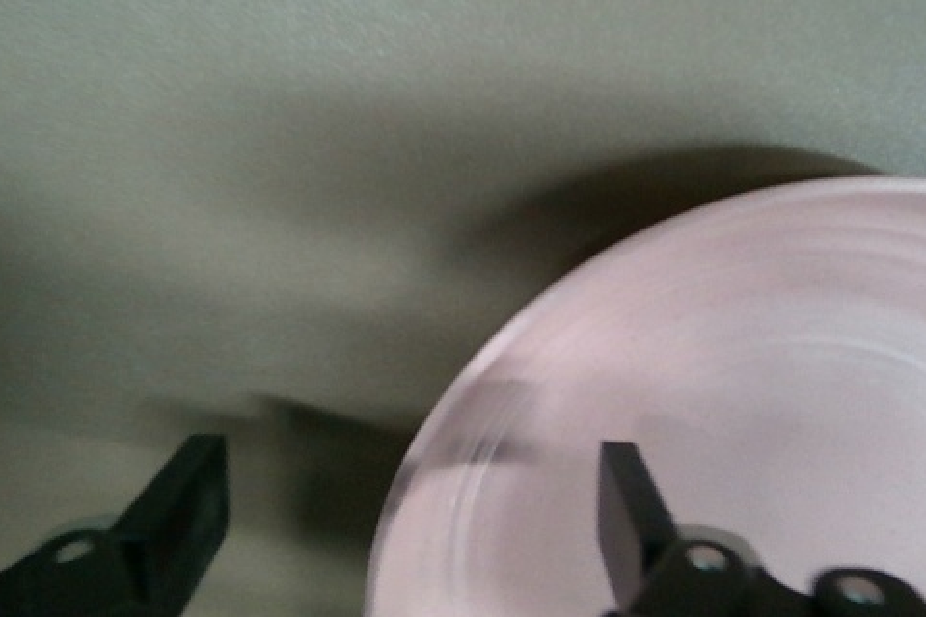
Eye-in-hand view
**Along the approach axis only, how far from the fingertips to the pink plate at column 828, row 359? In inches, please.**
0.3 in

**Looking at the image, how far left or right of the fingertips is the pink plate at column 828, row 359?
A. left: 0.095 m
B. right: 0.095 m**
B

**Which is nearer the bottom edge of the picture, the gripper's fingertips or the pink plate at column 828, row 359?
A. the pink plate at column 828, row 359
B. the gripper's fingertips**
B

